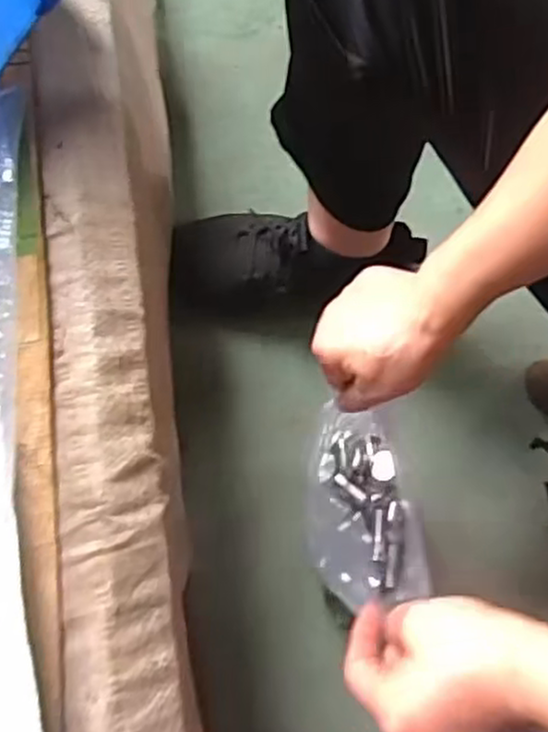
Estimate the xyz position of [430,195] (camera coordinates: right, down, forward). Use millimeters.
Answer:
(149, -165, 661)

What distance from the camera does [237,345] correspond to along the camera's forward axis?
2.270 feet

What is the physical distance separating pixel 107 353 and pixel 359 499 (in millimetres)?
279

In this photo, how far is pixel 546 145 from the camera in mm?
336

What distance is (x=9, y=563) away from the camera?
0.357 metres

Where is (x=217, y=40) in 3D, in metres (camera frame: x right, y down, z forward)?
(-0.064, -0.365, 0.744)

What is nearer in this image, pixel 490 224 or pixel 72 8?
pixel 490 224

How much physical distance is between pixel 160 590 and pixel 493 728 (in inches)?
6.58

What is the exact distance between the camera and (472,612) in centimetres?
39.7

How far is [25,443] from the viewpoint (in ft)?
1.244

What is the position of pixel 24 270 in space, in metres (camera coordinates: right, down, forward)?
(-0.134, -0.055, 0.392)

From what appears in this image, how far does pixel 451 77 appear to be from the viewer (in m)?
0.373

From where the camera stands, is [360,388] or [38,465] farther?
[360,388]

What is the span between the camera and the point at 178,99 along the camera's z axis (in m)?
0.701

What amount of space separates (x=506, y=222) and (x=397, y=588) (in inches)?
13.35

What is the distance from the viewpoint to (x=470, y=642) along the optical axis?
0.388 m

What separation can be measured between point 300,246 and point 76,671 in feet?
1.108

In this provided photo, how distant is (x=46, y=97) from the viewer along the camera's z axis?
0.412 metres

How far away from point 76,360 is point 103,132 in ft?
0.475

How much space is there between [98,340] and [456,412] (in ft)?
1.246
